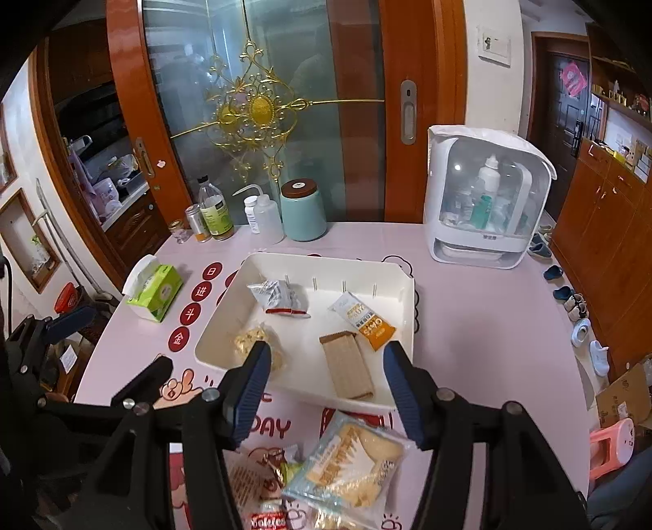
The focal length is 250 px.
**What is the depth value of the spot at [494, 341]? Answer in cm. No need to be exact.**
~38 cm

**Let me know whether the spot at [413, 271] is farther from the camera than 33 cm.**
yes

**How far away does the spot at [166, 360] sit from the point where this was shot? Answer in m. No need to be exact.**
~0.13 m

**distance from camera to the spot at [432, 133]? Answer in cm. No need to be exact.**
~40 cm

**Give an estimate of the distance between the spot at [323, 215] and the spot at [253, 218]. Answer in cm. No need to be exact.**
~19 cm

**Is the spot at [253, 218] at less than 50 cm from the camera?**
no

